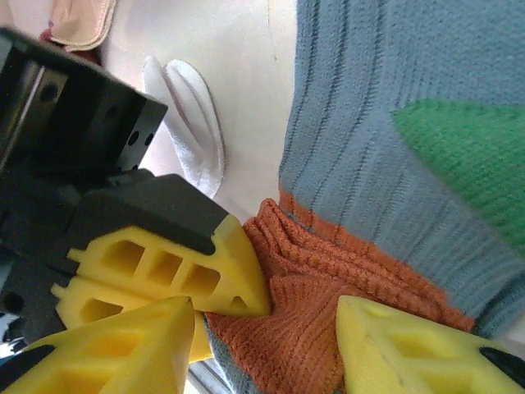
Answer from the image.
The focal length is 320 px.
[request] Where is the bunched orange cuff at <320, 304> left-right relative to the gripper fingers, and how far? Tell me briefly.
[reply] It comes to 17 millimeters to the right.
[request] Is the tan sock at <83, 20> within a radius of 160 millimeters around the gripper fingertips? Yes or no?
[reply] No.
